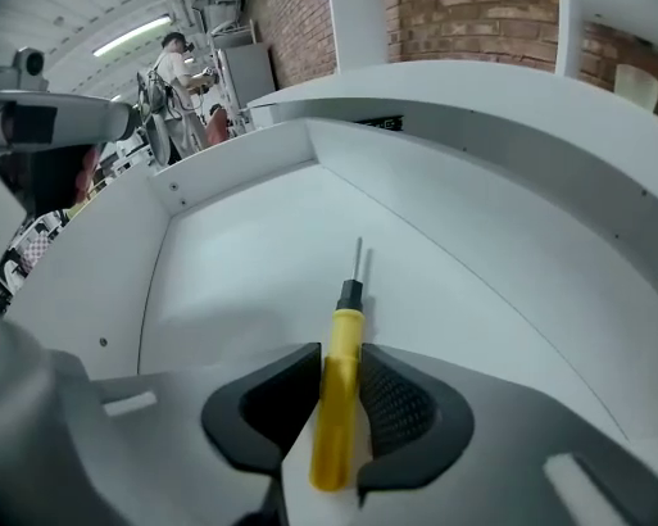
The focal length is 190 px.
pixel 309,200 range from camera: 245 mm.
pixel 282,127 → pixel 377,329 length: 345 mm.
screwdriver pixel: 341,382
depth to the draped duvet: Not in the image.
